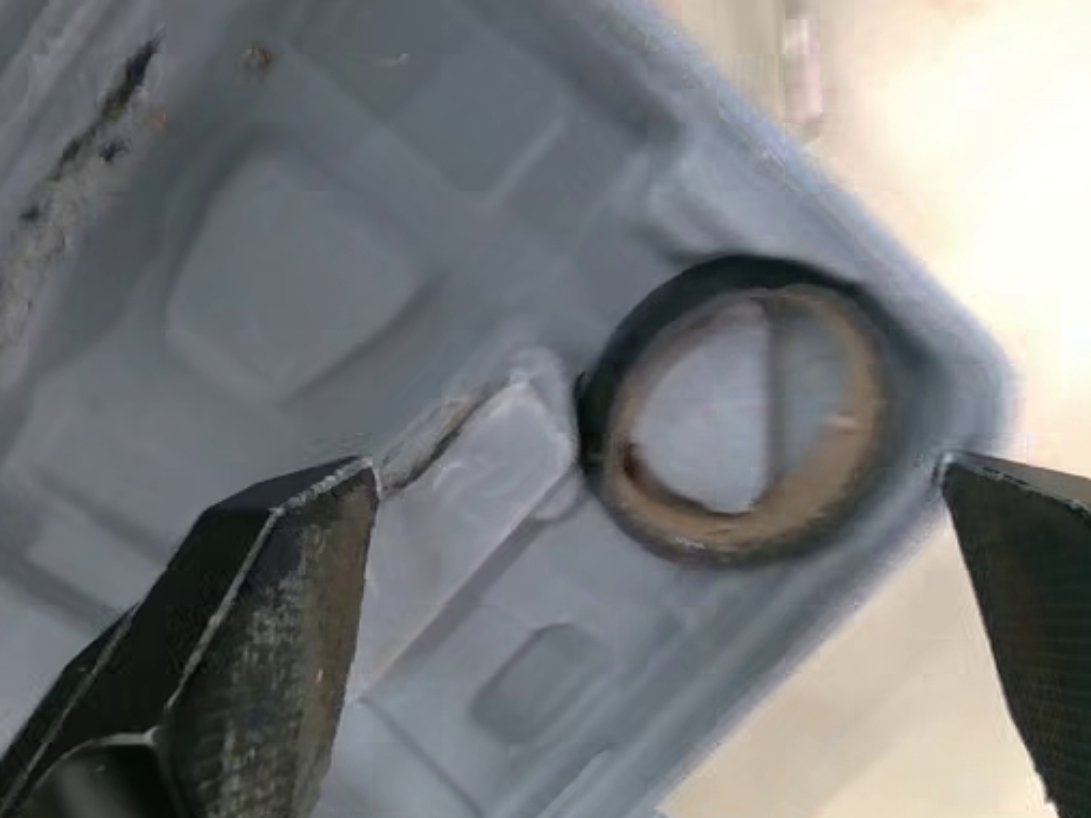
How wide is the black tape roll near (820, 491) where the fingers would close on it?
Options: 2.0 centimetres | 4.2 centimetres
4.2 centimetres
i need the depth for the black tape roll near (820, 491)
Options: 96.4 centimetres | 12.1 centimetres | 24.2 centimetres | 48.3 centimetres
12.1 centimetres
